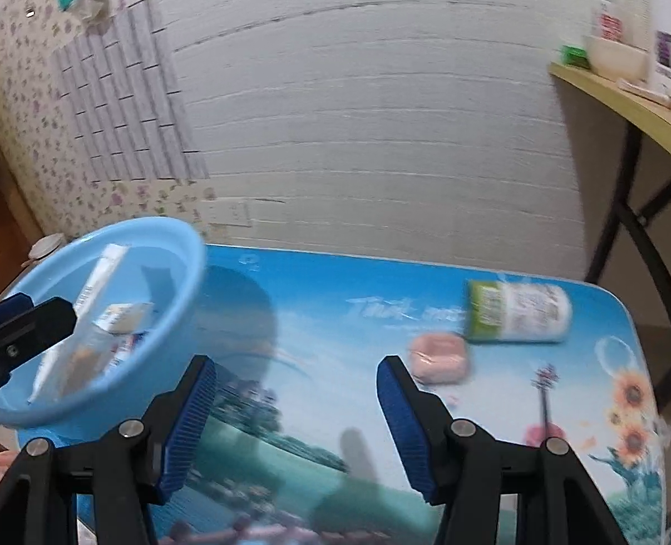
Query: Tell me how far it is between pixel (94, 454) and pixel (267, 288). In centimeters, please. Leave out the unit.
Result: 29.7
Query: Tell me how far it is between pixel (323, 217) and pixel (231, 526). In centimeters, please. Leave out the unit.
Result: 81.1
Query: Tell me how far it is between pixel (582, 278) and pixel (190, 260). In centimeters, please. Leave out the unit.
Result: 94.3
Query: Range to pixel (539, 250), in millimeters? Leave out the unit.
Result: 757
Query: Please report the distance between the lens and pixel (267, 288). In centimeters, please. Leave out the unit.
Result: 35.5
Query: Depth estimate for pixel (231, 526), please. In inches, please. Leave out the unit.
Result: 6.5
